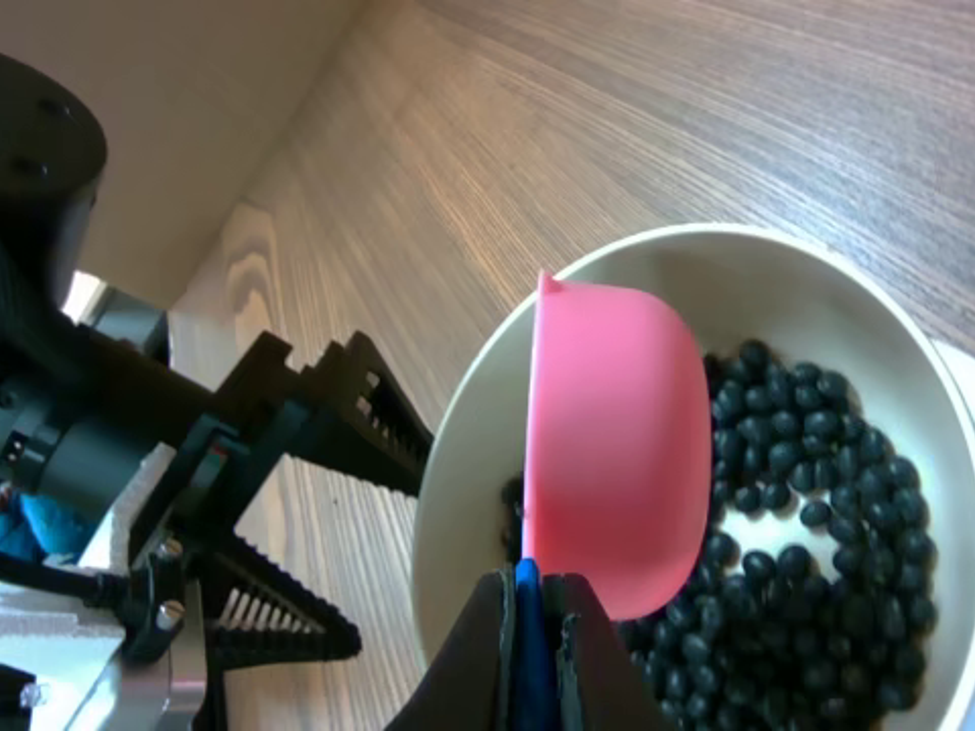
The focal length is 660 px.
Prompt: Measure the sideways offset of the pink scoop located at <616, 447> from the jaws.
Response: I'd say 14 millimeters right.

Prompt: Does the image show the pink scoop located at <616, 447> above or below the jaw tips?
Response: In the image, the pink scoop located at <616, 447> is above the jaw tips.

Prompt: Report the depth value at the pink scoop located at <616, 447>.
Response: Maybe 122 millimeters.

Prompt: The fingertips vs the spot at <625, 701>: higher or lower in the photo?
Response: In the photo, the fingertips appear higher than the spot at <625, 701>.

